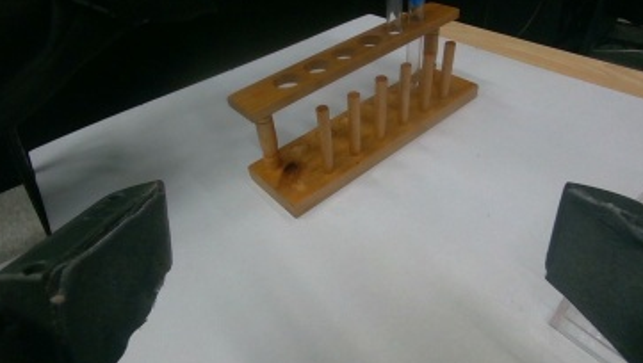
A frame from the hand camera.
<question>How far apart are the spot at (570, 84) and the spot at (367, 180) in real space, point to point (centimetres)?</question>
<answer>about 25.4 centimeters</answer>
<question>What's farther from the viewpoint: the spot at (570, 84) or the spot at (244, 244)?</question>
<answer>the spot at (570, 84)</answer>
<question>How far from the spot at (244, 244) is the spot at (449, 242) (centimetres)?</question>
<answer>about 14.7 centimeters</answer>
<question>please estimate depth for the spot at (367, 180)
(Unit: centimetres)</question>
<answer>about 32.5 centimeters</answer>
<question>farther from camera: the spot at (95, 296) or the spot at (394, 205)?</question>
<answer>the spot at (394, 205)</answer>
